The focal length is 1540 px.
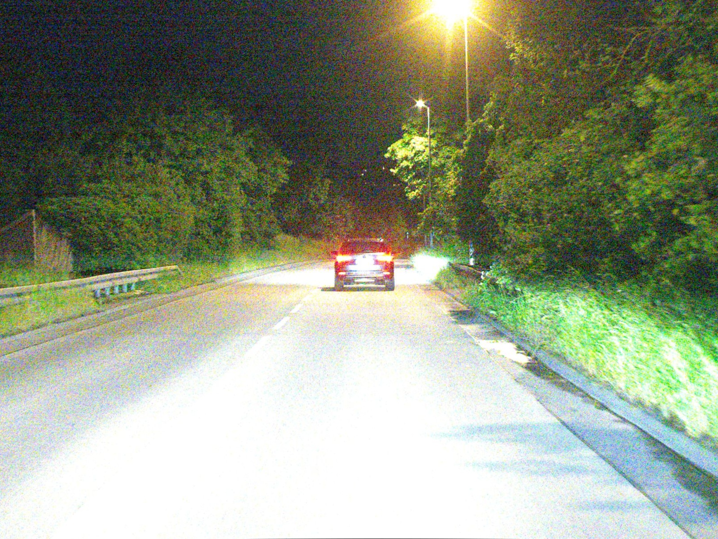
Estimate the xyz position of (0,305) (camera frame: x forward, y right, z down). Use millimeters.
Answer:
(23686, -5517, 550)

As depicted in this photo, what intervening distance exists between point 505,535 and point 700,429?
3.25 metres

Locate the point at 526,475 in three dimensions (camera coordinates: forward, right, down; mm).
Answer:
(10196, 1110, 1359)

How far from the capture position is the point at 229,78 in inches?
2668

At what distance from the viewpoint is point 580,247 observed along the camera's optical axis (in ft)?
60.5

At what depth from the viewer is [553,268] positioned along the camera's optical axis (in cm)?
1815

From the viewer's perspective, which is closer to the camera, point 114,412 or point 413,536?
point 413,536

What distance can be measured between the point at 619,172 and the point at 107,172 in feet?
116

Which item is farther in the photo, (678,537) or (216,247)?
(216,247)

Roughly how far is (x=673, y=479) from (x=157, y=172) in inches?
1597

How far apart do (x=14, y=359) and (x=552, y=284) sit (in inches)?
279

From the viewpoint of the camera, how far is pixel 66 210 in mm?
38092

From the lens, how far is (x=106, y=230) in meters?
37.9

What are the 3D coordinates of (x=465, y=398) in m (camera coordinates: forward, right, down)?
(15.20, 1.05, 1.27)

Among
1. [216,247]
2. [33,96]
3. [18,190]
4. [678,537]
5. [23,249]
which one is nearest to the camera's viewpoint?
[678,537]

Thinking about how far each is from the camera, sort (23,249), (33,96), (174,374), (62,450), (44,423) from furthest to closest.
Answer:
(33,96) > (23,249) > (174,374) > (44,423) > (62,450)

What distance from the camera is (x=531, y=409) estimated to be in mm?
14179

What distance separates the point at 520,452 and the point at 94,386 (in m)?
6.50

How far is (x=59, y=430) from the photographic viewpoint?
12671 millimetres

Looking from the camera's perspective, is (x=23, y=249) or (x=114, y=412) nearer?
(x=114, y=412)

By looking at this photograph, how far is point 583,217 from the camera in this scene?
18742 mm

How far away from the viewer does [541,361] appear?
19.3 m

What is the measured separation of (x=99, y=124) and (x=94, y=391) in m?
43.6
